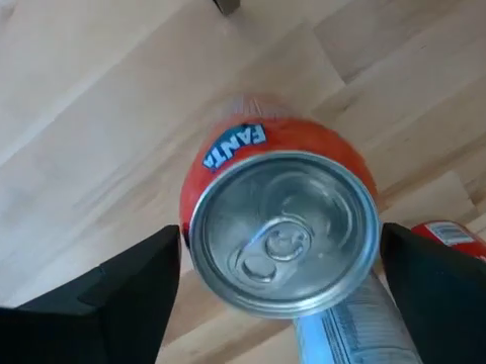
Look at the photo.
Is the red can located at x=446, y=232 supposed to come closer to the camera or go farther from the camera to get to the slim can located at x=279, y=218?
A: farther B: closer

B

From this view, does the slim can located at x=279, y=218 appear narrower than 10 cm?
A: No B: Yes

B

The red can located at x=446, y=232 is the target. Which way does the slim can located at x=279, y=218 have to move in the image to reach it, right or left?
A: right B: left

A

